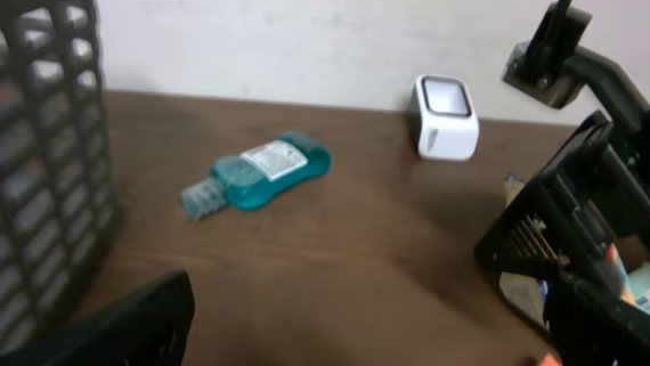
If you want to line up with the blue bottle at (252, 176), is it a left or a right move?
Left, that's it.

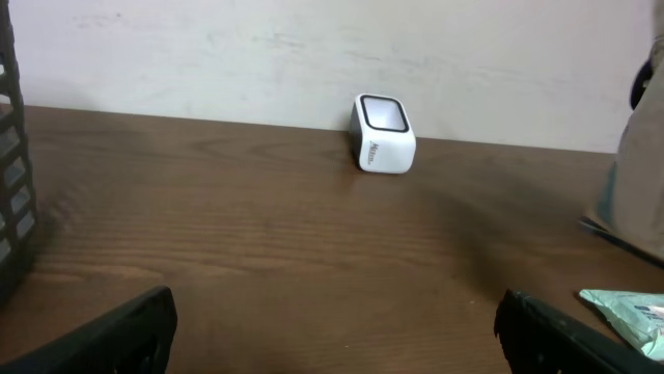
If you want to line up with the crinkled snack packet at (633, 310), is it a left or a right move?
Right, that's it.

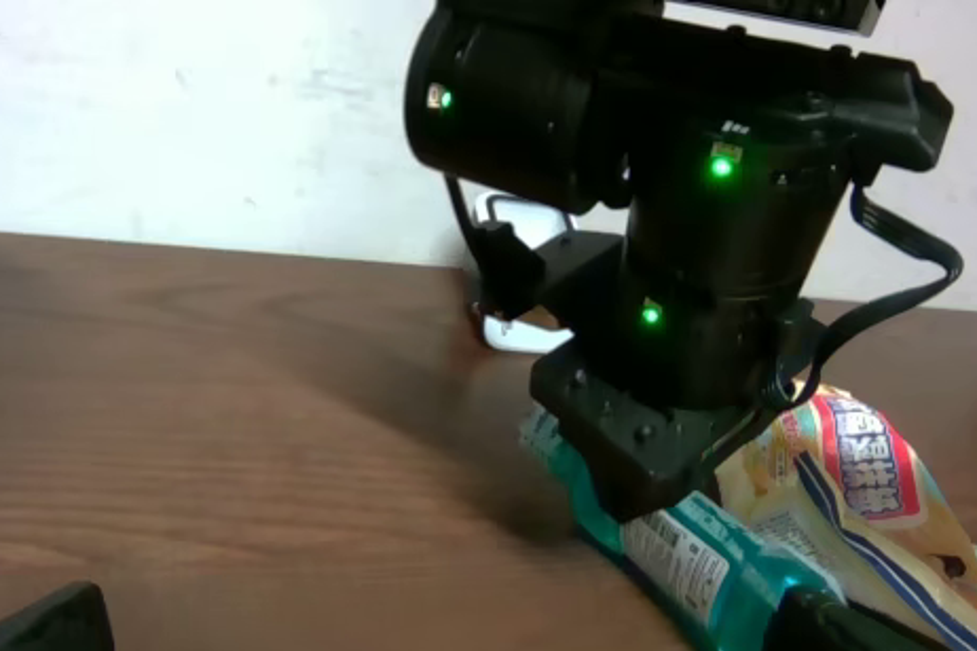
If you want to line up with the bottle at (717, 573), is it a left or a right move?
Right, that's it.

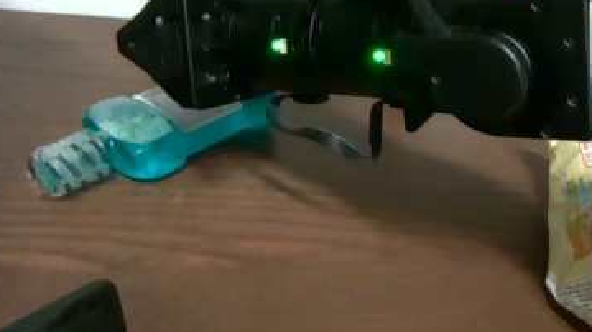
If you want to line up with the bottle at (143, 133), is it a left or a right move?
Left, that's it.

